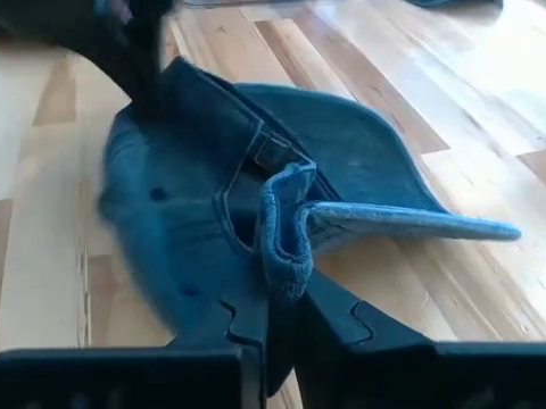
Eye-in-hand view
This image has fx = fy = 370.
Q: How far from the camera would you say pixel x=372, y=59 is?
A: 0.369 m
Q: Of the two, pixel x=418, y=127 and pixel x=22, y=289, which is closest to the camera?
A: pixel x=22, y=289
Q: Say the depth of pixel x=364, y=22.
A: 0.421 m
